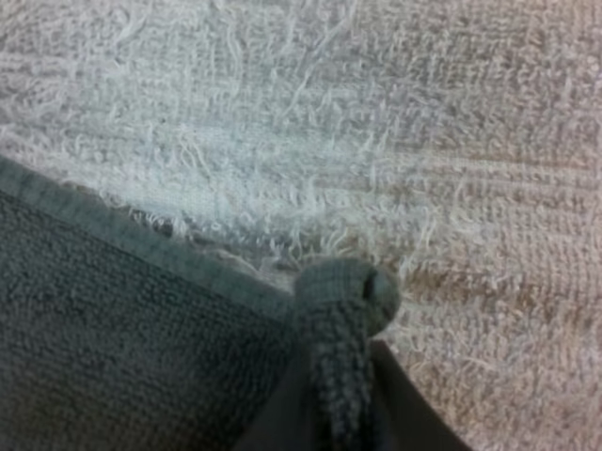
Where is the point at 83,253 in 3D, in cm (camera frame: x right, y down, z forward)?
(-5.7, 0.5, 14.5)

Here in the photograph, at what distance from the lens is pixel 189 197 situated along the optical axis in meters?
0.144

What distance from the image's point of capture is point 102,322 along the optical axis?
143mm

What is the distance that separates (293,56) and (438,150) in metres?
0.041

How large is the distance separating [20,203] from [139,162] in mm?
32

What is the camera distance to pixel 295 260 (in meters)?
0.146

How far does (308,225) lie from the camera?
5.68 inches

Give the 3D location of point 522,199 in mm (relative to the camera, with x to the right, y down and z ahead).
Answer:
(52, -8, 140)

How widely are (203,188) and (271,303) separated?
3.3 cm

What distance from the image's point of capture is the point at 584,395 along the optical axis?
0.149 m

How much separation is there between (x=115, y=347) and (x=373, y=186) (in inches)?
2.95

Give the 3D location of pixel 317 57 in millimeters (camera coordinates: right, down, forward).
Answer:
(2, -42, 136)

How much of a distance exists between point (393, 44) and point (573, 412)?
10.5 centimetres

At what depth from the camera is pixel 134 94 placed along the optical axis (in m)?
0.140

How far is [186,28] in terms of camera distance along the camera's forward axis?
0.136 meters

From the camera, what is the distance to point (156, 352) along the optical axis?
14.1 centimetres

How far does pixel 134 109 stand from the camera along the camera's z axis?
0.462ft

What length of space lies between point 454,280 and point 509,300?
1.5 centimetres
